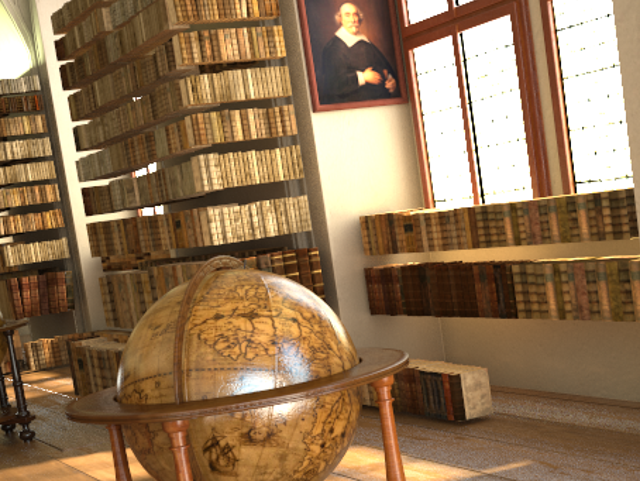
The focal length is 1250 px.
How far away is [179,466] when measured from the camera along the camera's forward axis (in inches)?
164

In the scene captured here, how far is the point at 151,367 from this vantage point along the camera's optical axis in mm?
4361

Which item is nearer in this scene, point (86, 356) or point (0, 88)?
point (86, 356)

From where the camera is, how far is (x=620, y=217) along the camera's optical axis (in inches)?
281

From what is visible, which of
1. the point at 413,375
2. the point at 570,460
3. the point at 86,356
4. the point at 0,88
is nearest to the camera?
the point at 570,460

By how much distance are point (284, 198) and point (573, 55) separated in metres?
3.07

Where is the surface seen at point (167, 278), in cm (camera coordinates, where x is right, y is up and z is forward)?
(-131, -34, 1089)

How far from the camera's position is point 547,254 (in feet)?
29.3

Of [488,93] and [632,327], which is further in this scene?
[488,93]

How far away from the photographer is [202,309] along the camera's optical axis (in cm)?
439

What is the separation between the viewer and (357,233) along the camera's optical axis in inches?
401

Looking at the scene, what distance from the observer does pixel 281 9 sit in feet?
33.7

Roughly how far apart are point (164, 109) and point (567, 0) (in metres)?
3.43

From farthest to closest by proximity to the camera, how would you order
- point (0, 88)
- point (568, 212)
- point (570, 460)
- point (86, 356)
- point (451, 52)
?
point (0, 88) → point (86, 356) → point (451, 52) → point (568, 212) → point (570, 460)

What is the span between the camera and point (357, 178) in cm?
1020

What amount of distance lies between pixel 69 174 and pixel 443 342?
8225 mm

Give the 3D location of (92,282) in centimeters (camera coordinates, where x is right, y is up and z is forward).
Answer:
(-307, -59, 1727)

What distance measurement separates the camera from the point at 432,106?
1008 cm

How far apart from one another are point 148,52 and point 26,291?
6.61 m

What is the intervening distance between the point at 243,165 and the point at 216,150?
2008mm

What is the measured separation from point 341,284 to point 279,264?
59cm

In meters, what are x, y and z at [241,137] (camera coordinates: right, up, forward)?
(-0.59, 0.78, 9.81)
